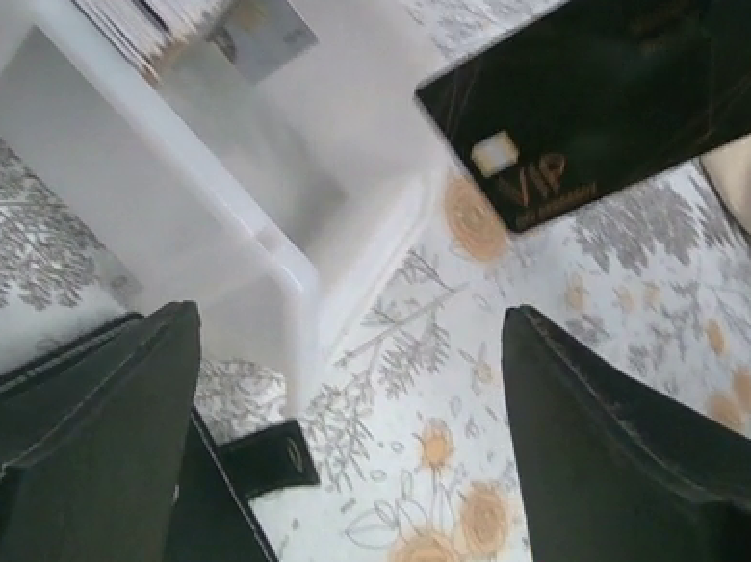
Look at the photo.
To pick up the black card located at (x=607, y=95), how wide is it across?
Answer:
Close to 7.0 cm.
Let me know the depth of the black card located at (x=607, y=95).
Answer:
Somewhere near 20.9 cm.
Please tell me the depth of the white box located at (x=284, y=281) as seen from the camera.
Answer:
I'd say 22.6 cm.
